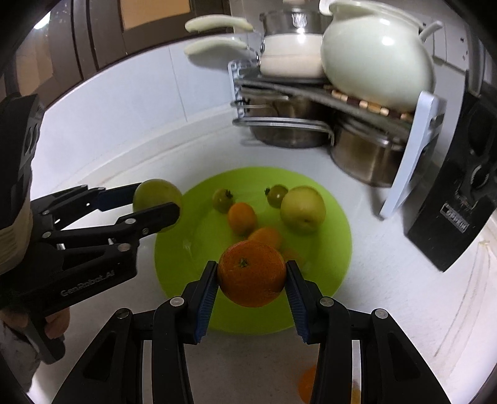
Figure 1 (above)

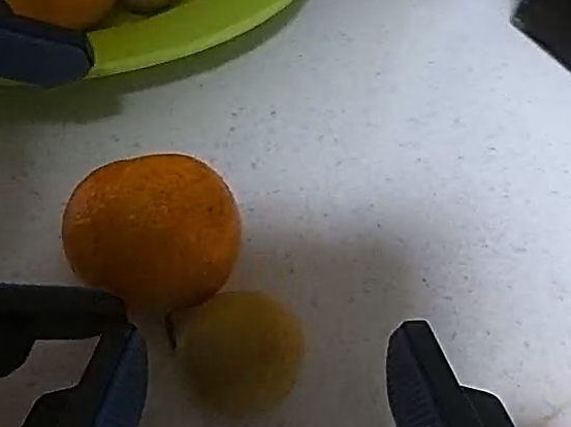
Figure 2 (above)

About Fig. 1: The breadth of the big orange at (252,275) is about 4 cm.
